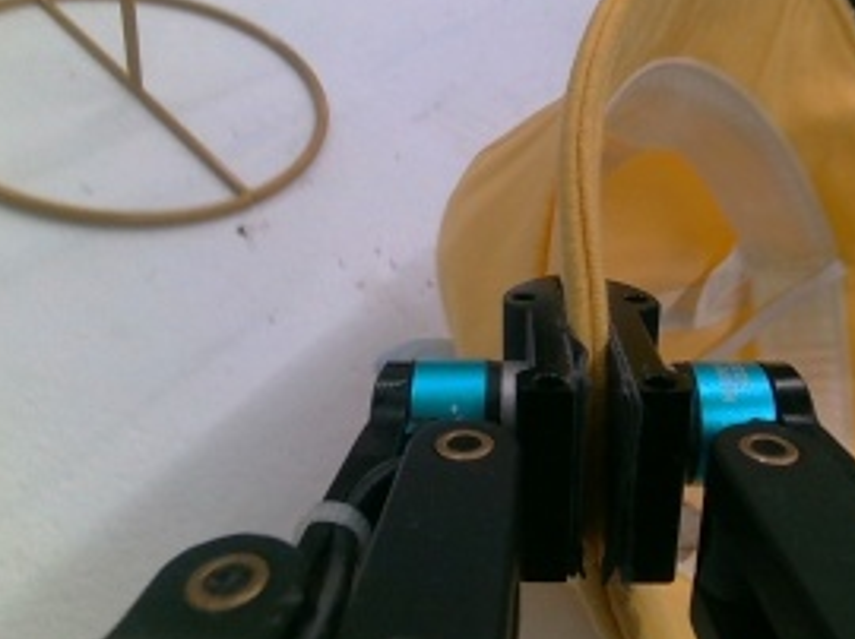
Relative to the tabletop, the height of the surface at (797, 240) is 3.1 inches.
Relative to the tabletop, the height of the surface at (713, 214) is 2.9 inches.
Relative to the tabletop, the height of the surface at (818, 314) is 2.6 inches.
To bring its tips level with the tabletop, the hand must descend 4.7 inches.
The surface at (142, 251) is 0.0 inches above the tabletop.
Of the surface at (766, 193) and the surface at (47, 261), the surface at (47, 261) is lower.
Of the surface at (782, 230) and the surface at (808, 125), the surface at (782, 230) is lower.
